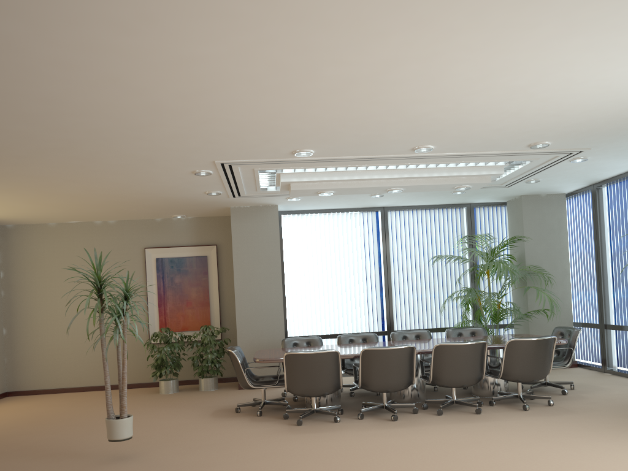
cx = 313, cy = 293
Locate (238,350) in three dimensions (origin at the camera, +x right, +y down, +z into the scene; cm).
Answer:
(-102, 77, 726)

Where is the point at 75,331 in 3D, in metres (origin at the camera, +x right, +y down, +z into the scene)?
(-4.26, 0.69, 9.67)

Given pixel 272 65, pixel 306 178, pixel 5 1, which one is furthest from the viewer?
pixel 306 178

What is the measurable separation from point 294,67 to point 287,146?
191 centimetres

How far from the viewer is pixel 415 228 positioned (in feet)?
32.8

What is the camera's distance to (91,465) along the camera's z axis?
16.5ft

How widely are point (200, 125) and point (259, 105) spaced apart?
709 millimetres

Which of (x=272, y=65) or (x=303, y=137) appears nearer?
(x=272, y=65)

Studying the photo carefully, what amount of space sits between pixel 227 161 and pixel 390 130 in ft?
6.22

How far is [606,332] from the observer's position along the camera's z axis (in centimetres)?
863

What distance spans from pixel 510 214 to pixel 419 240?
1.69 meters

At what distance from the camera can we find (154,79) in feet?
12.5

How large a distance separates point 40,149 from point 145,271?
463 centimetres

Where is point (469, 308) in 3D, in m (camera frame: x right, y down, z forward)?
(2.65, 0.27, 9.23)

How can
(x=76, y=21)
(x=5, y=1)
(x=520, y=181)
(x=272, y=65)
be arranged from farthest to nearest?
(x=520, y=181), (x=272, y=65), (x=76, y=21), (x=5, y=1)

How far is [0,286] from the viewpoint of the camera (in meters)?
9.55

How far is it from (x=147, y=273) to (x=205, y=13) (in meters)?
7.27

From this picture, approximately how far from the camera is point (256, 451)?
206 inches

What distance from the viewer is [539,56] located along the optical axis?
3770 mm

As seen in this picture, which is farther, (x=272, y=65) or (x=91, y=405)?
(x=91, y=405)

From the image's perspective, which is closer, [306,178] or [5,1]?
[5,1]

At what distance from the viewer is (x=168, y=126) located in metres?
4.82

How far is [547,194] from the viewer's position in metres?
9.42
